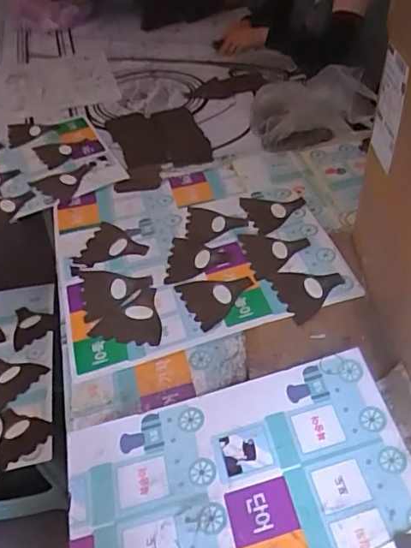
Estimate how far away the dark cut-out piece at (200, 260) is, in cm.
96.4
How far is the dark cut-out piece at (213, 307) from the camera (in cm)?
89.7
